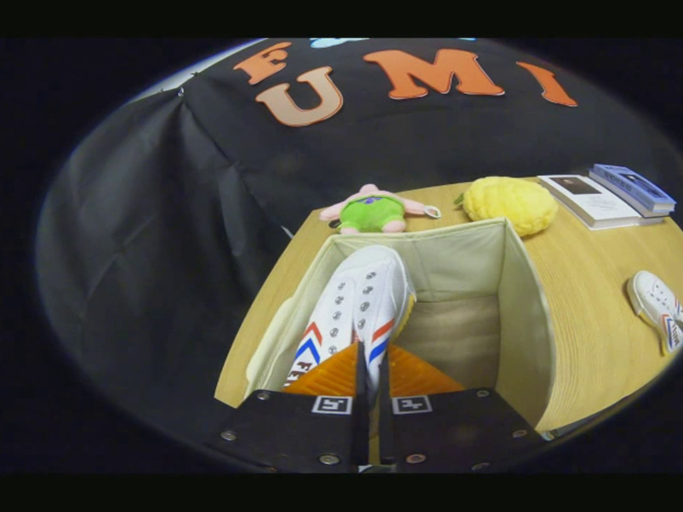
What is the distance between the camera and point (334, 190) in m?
0.838

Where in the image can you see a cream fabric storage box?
(523,313)

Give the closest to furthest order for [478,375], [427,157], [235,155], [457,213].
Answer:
[478,375] < [457,213] < [427,157] < [235,155]

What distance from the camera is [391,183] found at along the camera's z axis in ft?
2.456

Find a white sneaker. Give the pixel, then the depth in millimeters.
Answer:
(367, 299), 151 millimeters

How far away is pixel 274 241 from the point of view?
3.599 feet

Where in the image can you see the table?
(595,299)

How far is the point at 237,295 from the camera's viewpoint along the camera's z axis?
945 mm

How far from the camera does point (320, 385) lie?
8.6 centimetres

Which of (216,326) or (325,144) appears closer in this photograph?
(325,144)

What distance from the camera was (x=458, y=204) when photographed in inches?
19.55

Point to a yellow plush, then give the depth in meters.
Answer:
[509, 205], 0.282 meters

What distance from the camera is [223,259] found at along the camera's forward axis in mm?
901

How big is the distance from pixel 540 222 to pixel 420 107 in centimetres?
51.9

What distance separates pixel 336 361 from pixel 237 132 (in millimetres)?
957

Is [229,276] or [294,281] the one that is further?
[229,276]

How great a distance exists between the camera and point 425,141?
60.0 cm

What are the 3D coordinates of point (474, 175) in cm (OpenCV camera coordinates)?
(42.1, -31.0, 62.6)

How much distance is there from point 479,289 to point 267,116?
85.9 cm

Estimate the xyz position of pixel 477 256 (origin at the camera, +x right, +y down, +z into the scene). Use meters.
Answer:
(0.137, -0.001, 0.207)

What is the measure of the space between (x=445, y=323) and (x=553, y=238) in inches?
11.07
